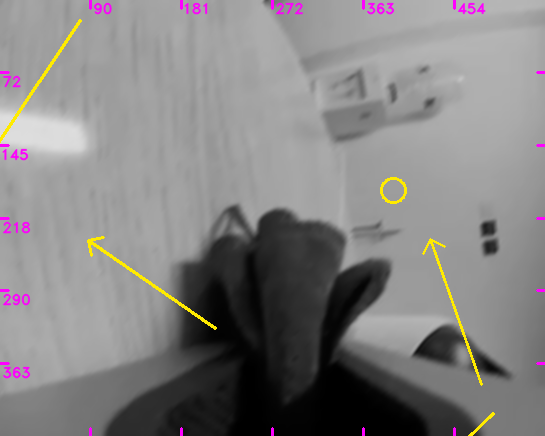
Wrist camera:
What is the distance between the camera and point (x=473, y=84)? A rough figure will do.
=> It's about 1.4 m away.
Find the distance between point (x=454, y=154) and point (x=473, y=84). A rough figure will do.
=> Close to 0.5 m.
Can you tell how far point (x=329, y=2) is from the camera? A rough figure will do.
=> Looks like 1.5 m.
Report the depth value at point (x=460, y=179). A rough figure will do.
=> The depth is 1.5 m.
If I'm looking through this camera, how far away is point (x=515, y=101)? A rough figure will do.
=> 1.3 m.
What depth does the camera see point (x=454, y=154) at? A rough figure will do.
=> That's 1.5 m.
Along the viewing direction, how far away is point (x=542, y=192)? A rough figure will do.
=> I'd say 1.3 m.
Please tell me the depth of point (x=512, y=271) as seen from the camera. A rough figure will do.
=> Close to 1.4 m.
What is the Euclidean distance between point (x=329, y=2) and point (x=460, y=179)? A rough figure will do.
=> 1.4 m
